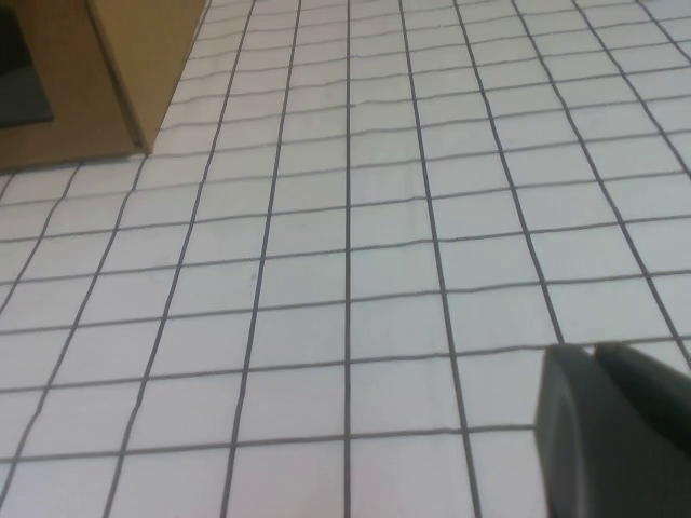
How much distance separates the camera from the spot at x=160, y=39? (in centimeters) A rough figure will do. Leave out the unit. 52
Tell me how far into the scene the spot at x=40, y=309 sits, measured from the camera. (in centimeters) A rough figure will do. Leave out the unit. 36
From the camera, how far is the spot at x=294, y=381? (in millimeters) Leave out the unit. 296
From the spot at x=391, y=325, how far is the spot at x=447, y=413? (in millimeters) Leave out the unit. 56
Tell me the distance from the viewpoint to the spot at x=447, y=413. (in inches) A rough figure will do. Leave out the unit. 11
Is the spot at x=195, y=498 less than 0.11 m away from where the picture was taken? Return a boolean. false
